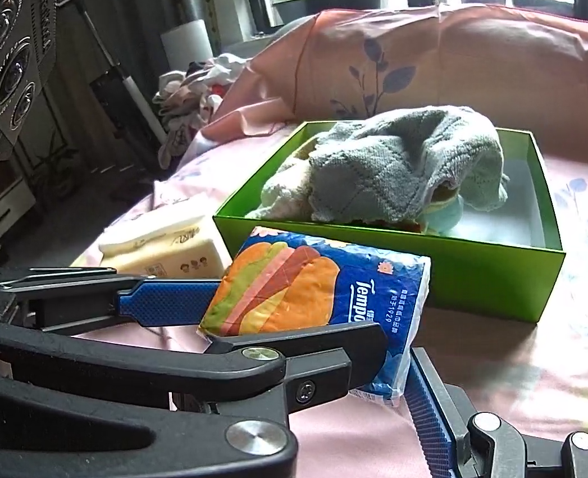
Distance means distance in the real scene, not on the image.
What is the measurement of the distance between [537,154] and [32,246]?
2.125m

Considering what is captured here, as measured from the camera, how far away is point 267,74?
2.051 feet

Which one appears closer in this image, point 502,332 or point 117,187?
point 502,332

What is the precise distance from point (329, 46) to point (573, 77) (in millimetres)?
423

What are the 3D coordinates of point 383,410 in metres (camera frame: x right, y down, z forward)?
(0.054, 0.106, 0.191)

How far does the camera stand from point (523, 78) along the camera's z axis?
0.403 meters

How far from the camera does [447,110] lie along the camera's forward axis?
23.4 centimetres

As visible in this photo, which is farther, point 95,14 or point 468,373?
point 95,14

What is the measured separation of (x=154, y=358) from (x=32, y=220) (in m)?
2.306

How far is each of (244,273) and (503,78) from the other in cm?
52.0

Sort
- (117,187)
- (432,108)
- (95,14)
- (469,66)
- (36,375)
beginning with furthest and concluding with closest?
(117,187) > (95,14) > (469,66) > (432,108) > (36,375)

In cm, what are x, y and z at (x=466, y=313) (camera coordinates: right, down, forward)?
(13.0, 5.5, 23.3)

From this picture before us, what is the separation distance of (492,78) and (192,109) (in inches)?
23.23

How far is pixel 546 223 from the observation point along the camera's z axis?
0.717 ft

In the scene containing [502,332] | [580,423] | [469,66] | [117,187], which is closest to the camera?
[580,423]

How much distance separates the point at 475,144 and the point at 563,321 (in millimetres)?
151

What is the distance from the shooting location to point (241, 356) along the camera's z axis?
0.058 metres

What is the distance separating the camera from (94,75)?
1.574m

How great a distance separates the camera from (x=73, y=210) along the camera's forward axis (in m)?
1.738

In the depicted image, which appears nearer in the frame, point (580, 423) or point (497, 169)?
point (580, 423)

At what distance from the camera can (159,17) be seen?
1.131 metres

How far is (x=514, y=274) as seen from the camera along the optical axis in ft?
0.629

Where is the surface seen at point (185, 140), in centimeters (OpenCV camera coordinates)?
(-25.6, -23.1, 76.2)
